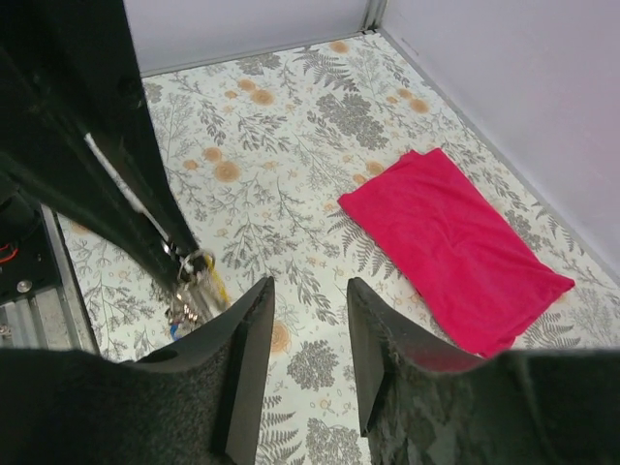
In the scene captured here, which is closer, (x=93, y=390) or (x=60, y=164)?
(x=93, y=390)

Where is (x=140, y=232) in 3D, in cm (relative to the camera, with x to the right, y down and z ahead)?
(-6.2, -0.2, 13.5)

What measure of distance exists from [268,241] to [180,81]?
350 mm

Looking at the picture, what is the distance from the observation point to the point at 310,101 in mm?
690

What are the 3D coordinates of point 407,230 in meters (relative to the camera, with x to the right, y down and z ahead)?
(0.137, -0.010, 0.554)

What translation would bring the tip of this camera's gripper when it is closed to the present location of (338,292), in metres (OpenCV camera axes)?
(0.034, 0.055, 0.358)

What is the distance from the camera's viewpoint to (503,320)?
505mm

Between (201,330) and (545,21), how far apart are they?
0.716 m

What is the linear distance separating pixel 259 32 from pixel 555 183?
0.640m

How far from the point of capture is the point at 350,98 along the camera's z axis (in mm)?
712

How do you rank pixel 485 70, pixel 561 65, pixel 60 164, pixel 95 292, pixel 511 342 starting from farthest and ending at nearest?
pixel 485 70 → pixel 561 65 → pixel 511 342 → pixel 95 292 → pixel 60 164

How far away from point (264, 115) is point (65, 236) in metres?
0.357

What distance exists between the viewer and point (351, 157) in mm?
636

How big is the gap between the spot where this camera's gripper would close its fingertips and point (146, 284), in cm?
38.2

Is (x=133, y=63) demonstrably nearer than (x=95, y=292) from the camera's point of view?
Yes

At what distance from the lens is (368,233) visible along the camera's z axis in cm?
56.0

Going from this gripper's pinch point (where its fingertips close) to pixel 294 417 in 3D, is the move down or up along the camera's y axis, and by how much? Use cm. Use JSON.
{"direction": "down", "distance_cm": 18.2}

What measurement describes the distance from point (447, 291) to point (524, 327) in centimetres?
11.7

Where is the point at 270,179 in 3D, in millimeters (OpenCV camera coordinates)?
(-65, -88, 583)

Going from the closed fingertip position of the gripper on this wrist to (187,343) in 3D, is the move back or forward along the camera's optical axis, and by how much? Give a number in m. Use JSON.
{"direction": "back", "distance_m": 0.066}

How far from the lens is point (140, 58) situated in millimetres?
697

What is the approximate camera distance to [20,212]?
441 mm

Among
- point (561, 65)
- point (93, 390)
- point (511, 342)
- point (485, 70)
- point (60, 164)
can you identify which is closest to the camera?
point (93, 390)

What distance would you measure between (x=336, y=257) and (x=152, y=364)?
0.470 m

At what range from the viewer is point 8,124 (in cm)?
9.6

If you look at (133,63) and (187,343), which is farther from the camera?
(133,63)

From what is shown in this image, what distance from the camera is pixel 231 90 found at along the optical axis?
667mm
